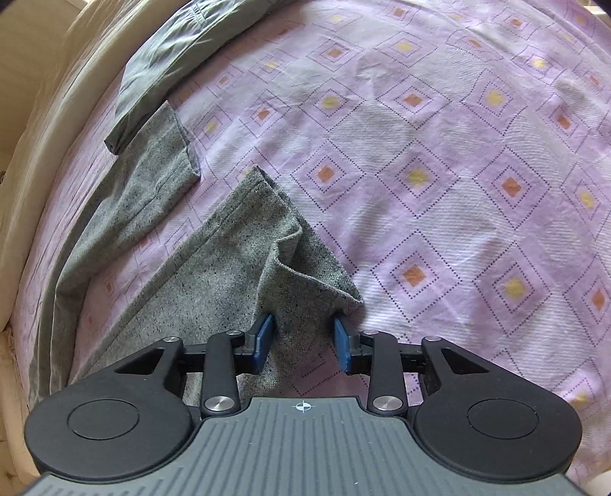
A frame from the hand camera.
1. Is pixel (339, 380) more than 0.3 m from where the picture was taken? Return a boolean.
false
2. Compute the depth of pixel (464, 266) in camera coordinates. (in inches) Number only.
5.3
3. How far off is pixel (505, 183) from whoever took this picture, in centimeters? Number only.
13.1
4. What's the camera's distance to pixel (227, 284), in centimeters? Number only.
18.9
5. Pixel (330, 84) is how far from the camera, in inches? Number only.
7.5
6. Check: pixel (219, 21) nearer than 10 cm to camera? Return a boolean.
false
